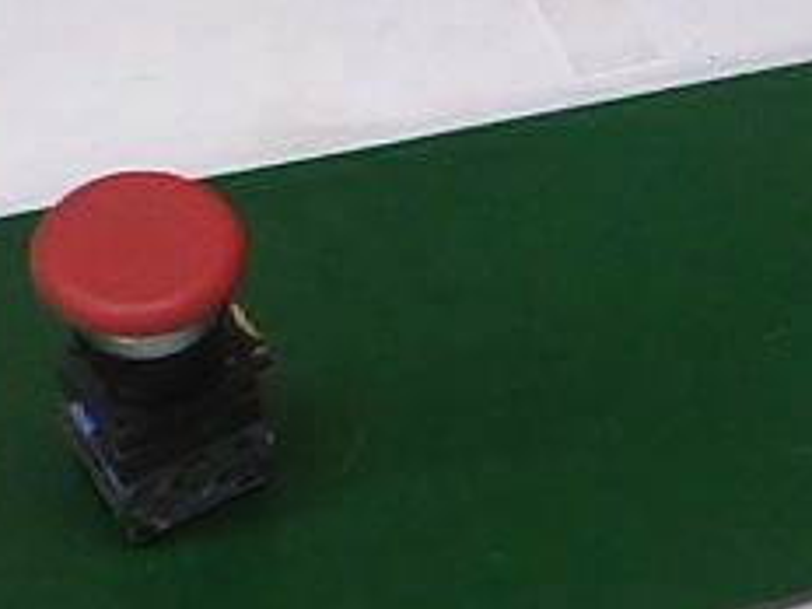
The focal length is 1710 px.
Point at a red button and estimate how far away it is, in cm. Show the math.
Pixel: (141, 253)
Edge pixels: (33, 255), (243, 255)
Apparent size = 243 - 33 = 210 px
Actual size ~ 3.8 cm
Distance = focal length * actual size / apparent size = 1710 * 3.8 / 210 = 30.9 cm
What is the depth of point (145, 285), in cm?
31.1
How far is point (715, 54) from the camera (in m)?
0.556
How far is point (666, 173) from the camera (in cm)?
42.8
